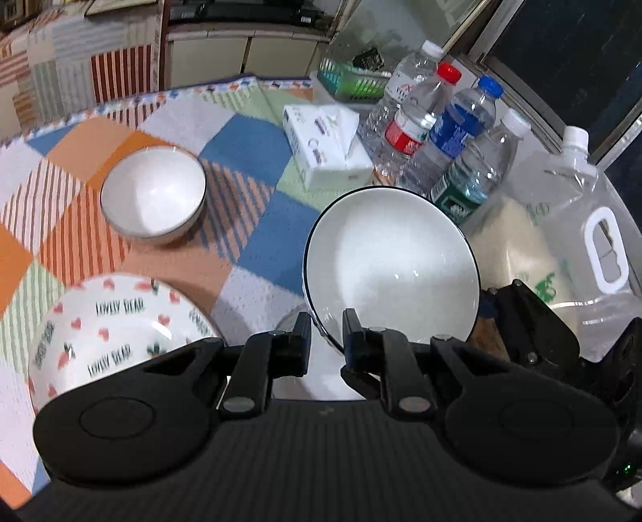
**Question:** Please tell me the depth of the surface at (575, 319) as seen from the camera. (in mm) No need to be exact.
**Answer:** 230 millimetres

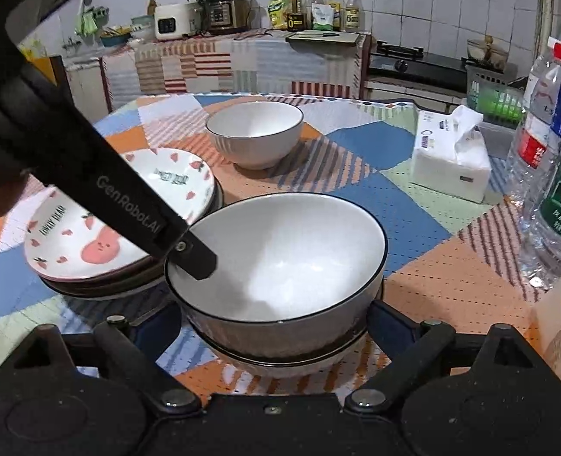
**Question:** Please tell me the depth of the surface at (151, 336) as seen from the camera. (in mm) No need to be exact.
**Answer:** 103 millimetres

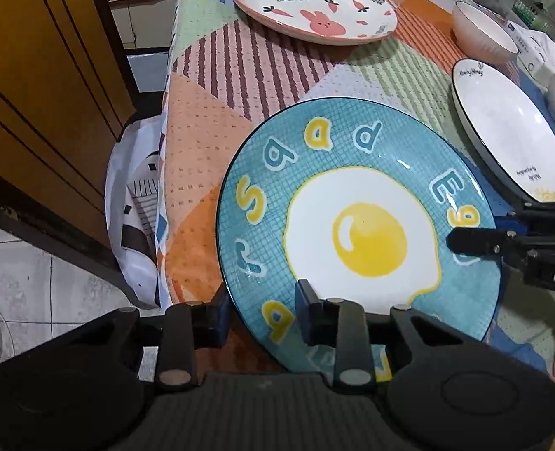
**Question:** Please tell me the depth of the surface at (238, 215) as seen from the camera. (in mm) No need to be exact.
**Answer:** 167 millimetres

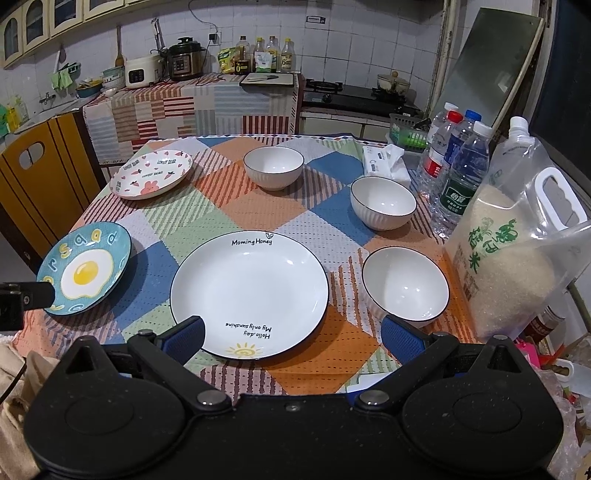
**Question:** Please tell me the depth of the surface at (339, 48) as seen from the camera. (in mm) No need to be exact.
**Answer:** 1400 millimetres

